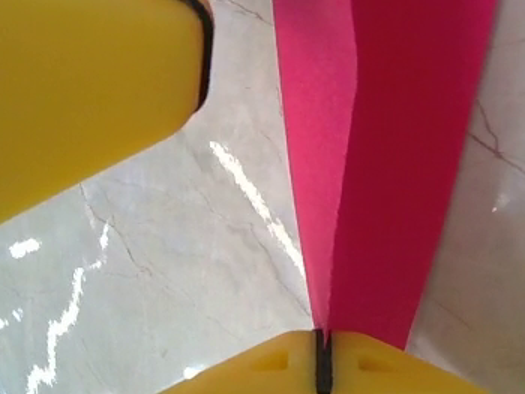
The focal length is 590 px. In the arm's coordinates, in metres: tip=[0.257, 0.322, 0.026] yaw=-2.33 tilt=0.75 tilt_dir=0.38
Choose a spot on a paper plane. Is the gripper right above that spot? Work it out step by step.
Paper plane: at (402, 81)
Spot straight below the gripper: (362, 343)
Offset right in the picture: about 0.008 m
Offset up in the picture: about 0.044 m
Picture right, in the arm's axes = (cos(yaw), sin(yaw)) = (cos(-2.33), sin(-2.33)) = (-0.688, -0.725)
Picture up, in the arm's axes = (-sin(yaw), cos(yaw)) = (0.725, -0.688)
Move = offset right * picture right + offset up * picture up = 0.008 * (-0.688, -0.725) + 0.044 * (0.725, -0.688) = (0.026, -0.036) m
Goal = tip + move = (0.257, 0.322) + (0.026, -0.036) = (0.283, 0.286) m
Length of the move = sqrt(0.026^2 + (-0.036)^2) = 0.044 m
Lined up (within 0.02 m)? 0.044 >= 0.02, so no
